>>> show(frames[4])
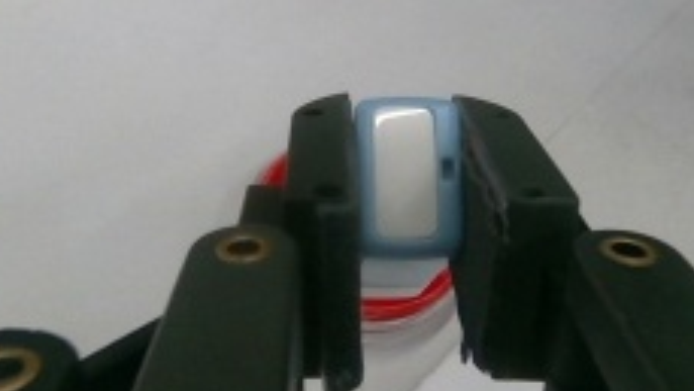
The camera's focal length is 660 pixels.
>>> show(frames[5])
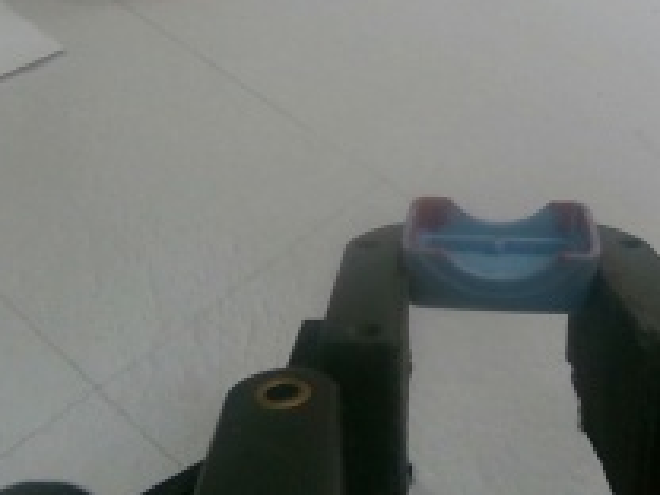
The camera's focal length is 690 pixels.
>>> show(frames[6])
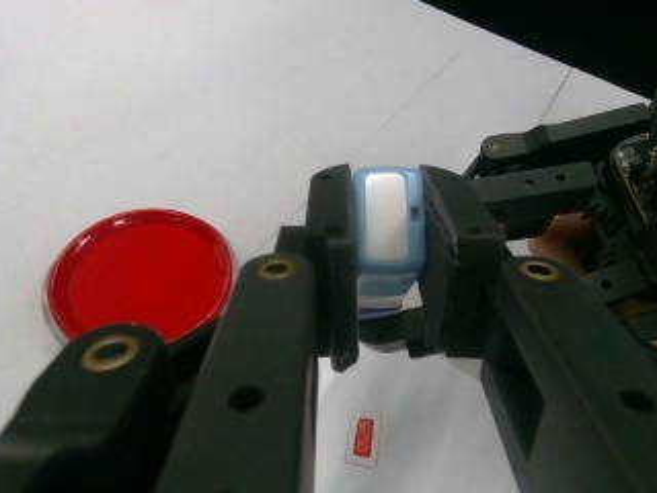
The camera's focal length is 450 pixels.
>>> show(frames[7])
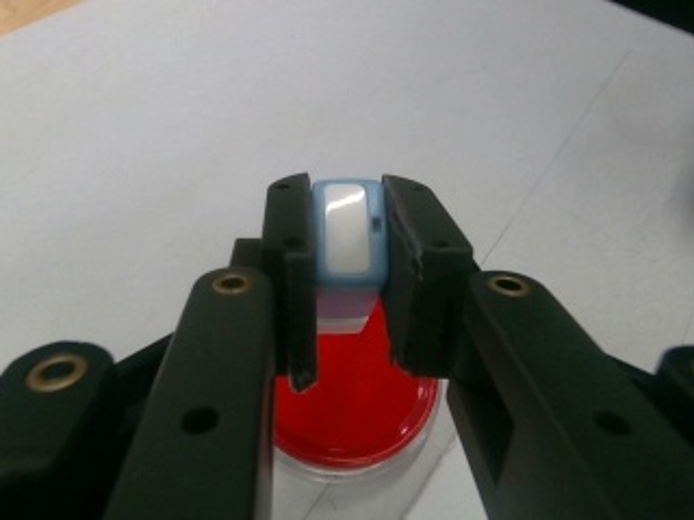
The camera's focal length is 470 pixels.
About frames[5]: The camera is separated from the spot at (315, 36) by twenty-four centimetres.
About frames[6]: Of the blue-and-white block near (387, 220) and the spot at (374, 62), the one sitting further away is the spot at (374, 62).
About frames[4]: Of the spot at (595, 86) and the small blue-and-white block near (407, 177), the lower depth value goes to the small blue-and-white block near (407, 177).
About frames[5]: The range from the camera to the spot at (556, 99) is twenty-three centimetres.
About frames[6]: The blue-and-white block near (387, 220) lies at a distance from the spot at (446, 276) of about two centimetres.
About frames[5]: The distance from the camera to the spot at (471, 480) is fourteen centimetres.
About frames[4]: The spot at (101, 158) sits twenty-four centimetres from the camera.
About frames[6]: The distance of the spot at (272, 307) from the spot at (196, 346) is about two centimetres.
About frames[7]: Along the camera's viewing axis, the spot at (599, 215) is twenty-six centimetres out.
